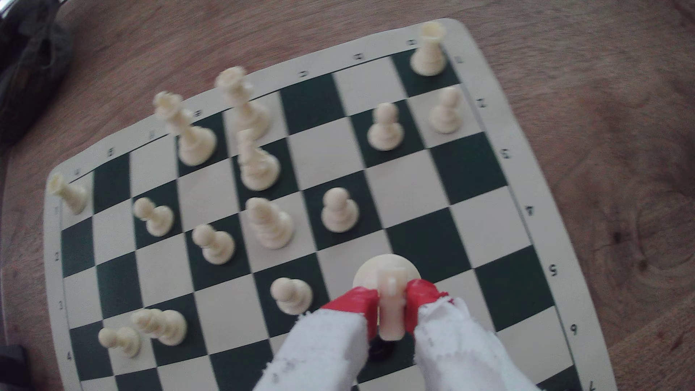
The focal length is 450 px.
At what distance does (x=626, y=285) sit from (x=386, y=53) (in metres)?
0.212

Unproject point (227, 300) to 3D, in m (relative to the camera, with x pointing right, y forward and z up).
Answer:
(-0.074, 0.228, -0.052)

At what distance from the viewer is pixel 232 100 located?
23.2cm

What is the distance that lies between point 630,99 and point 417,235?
0.190 meters

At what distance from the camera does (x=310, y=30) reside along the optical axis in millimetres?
291

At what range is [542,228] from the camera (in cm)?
23.1

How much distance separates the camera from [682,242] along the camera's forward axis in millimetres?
220

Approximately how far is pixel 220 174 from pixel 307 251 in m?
0.073

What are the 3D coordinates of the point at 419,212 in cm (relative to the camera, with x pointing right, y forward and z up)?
(2.9, 23.9, -0.4)

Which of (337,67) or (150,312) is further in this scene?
(337,67)

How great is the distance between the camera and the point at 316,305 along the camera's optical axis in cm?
22.4

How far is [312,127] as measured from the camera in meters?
0.261

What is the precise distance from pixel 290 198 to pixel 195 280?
72 mm

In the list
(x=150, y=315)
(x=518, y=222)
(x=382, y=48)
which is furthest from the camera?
(x=382, y=48)

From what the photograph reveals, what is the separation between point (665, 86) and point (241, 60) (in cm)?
32.7

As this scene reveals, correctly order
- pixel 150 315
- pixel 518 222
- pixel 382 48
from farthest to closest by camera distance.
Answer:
1. pixel 382 48
2. pixel 518 222
3. pixel 150 315

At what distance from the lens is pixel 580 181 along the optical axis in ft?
0.787

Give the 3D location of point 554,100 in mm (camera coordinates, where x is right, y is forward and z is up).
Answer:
(123, 261, 68)

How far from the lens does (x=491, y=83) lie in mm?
266

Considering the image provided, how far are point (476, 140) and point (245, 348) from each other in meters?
0.175

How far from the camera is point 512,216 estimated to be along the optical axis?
9.25 inches

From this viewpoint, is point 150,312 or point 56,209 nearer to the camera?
point 150,312

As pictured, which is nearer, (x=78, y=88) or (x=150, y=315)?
(x=150, y=315)
